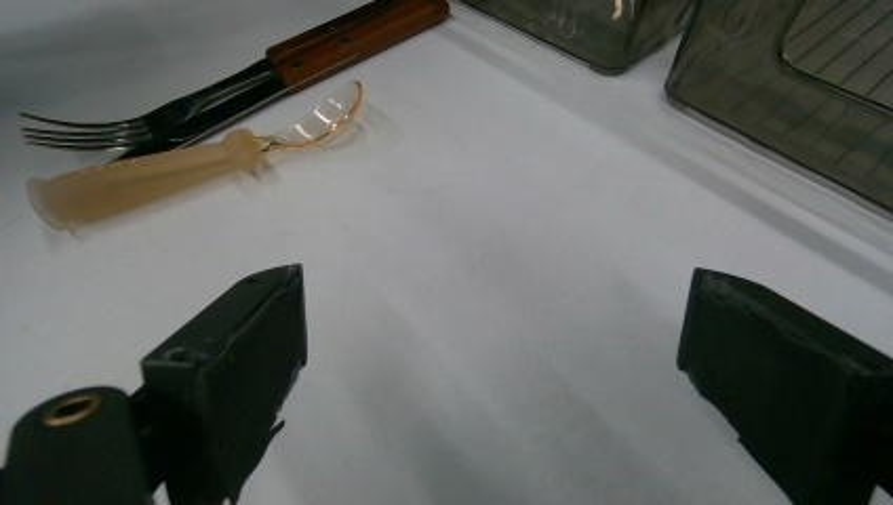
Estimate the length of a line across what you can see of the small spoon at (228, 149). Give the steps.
Actual span: about 12.2 cm
Edge pixels: (34, 208), (357, 111)
Span in the image = sqrt((357 - 34)^2 + (208 - 111)^2) = 337 px
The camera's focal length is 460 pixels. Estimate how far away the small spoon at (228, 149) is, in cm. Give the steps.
Distance = focal length * actual span / span in the image = 460 * 12.2 / 337 = 16.7 cm
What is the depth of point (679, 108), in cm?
19.1
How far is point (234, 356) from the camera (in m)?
0.064
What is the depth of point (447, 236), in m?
0.160
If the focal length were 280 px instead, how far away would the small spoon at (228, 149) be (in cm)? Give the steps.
Distance = focal length * actual span / span in the image = 280 * 12.2 / 337 = 10.1 cm
